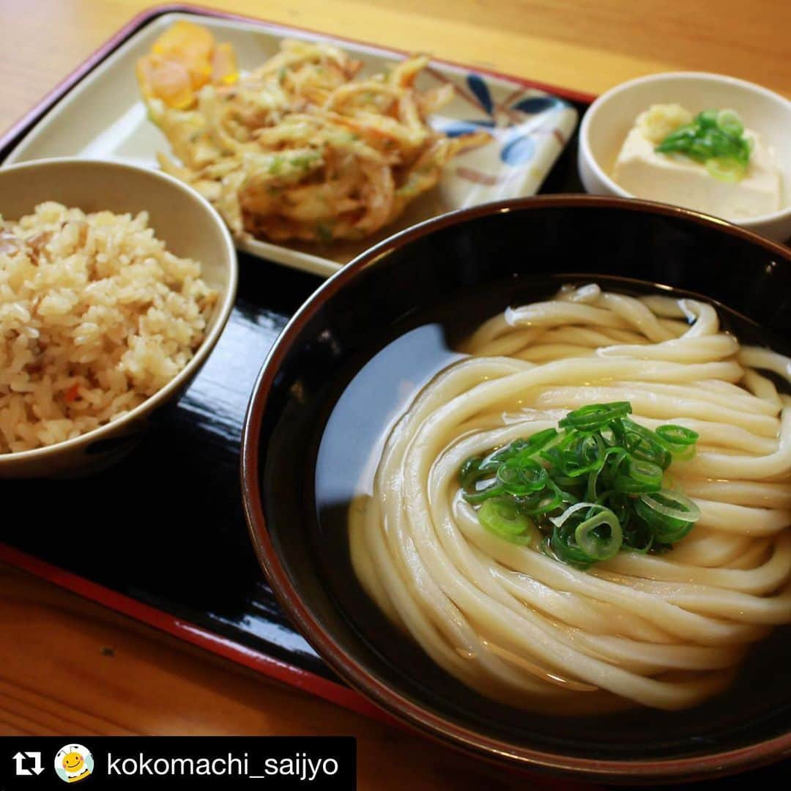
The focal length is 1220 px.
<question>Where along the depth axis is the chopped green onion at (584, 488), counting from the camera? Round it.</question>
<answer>approx. 0.32 metres</answer>
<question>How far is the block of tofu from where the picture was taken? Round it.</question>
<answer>approx. 0.43 metres</answer>
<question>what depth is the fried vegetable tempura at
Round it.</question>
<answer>approx. 0.45 metres</answer>
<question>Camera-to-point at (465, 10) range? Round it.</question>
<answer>approx. 0.55 metres</answer>
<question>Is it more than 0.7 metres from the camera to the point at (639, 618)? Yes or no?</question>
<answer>no</answer>
